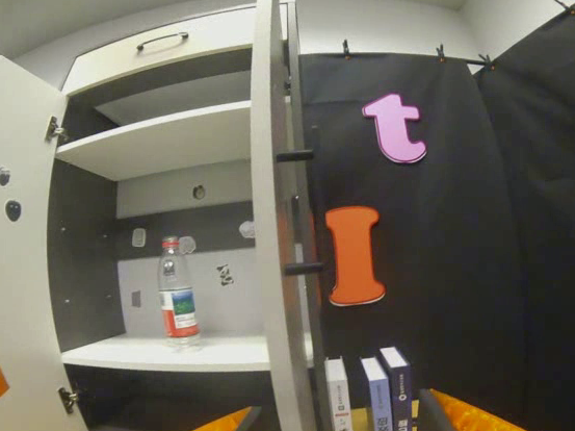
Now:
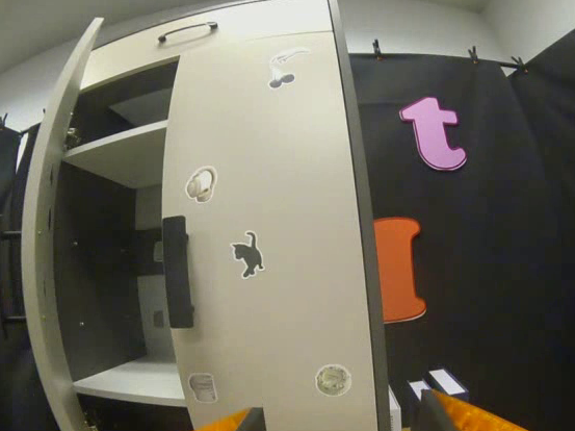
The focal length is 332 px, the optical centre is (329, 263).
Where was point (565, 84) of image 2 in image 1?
[528, 80]
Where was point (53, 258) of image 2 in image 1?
[44, 242]
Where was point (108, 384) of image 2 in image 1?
[93, 355]
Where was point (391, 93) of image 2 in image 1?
[356, 90]
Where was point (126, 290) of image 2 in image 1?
[107, 273]
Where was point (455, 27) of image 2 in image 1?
[432, 25]
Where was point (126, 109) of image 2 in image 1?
[109, 110]
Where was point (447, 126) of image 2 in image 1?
[408, 121]
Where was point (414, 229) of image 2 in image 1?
[373, 218]
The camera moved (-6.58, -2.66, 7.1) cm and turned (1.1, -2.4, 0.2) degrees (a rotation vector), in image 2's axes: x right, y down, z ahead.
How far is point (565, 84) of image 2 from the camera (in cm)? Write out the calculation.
In image 1: (528, 80)
Lens distortion: too large to triangulate
Depth by eye ≈ 73.9 cm
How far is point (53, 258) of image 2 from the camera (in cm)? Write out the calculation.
In image 1: (44, 242)
Lens distortion: too large to triangulate
Depth by eye ≈ 41.5 cm
